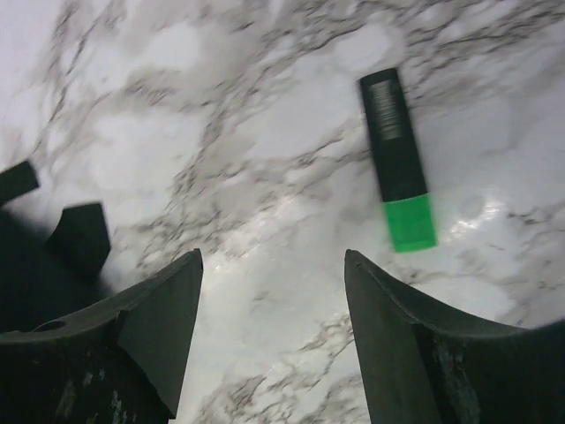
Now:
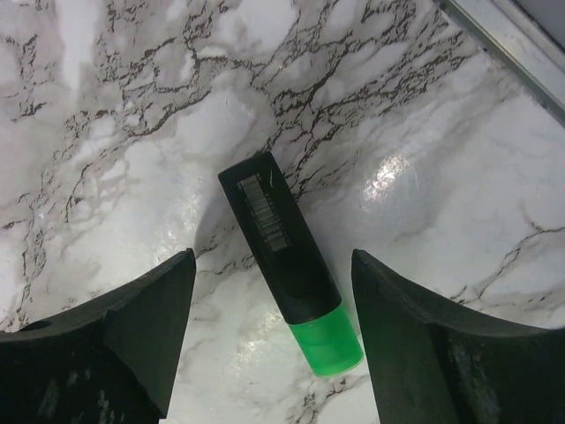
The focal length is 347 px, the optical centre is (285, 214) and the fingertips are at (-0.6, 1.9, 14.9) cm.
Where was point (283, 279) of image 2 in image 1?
[388, 163]
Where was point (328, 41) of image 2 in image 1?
out of view
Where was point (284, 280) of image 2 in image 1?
[388, 164]
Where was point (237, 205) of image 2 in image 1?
[366, 103]
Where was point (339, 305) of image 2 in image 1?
[425, 195]
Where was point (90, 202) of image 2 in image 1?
[262, 94]
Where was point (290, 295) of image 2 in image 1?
[389, 177]
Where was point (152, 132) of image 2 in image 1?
[317, 48]
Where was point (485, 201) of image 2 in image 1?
out of view
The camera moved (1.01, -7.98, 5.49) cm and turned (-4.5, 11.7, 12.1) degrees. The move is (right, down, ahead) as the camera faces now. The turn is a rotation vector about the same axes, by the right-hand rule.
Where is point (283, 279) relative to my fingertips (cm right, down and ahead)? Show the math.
In image 1: (388, 163)
Lens distortion: small
Without the rotation = (388, 163) rotated by (4.5, -11.7, -12.1) degrees = (300, 124)
Disparity in y = 124 - 279 = -155 px
Pixels from centre = 124 - 214 = -90 px
Depth = (focal length × move down - pixels from centre × move ahead) / disparity = (347 × (-7.98) - (-90) × 5.49) / (-155) = (-2769.06 - (-494.1)) / (-155) = -2274.96 / (-155) = 14.7 cm
Right of the camera = (x - centre x) × depth / focal length = (283 - 285) × 14.7 / 347 = -0.1 cm
Down from the camera = (y - centre y) × depth / focal length = (279 - 214) × 14.7 / 347 = 2.8 cm
Offset = (right, down, depth) - fingertips = (-0.1, 2.8, 14.7) - (-0.6, 1.9, 14.9) = (0.5, 0.9, -0.2) cm
Is that point where the fingertips would close? yes
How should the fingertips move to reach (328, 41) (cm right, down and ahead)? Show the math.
In image 1: out of view, so can't triangulate
Depth by eye ≈ 13.2 cm
Right of the camera = (x - centre x) × depth / focal length = (328 - 285) × 13.2 / 347 = 1.6 cm
Down from the camera = (y - centre y) × depth / focal length = (41 - 214) × 13.2 / 347 = -6.6 cm
Offset = (right, down, depth) - fingertips = (1.6, -6.6, 13.2) - (-0.6, 1.9, 14.9) = (2.2, -8.5, -1.7) cm
Is that point where the fingertips would close? no
